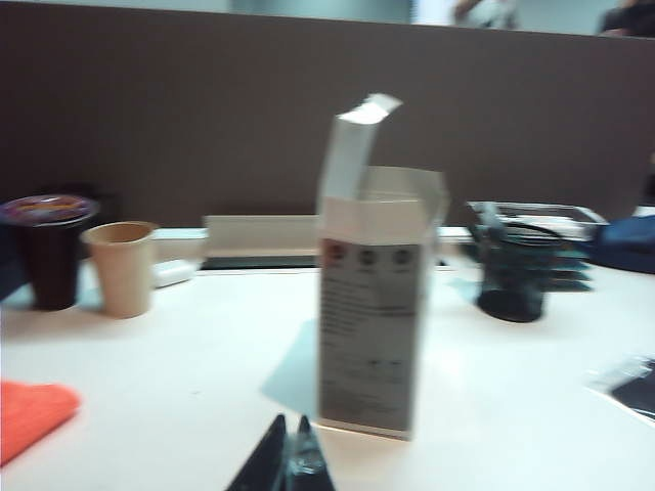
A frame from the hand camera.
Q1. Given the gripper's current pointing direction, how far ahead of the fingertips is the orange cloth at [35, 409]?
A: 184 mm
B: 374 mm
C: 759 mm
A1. A

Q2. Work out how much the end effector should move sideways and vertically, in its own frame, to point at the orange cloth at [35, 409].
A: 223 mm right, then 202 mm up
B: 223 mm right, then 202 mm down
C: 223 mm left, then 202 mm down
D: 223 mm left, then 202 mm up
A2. C

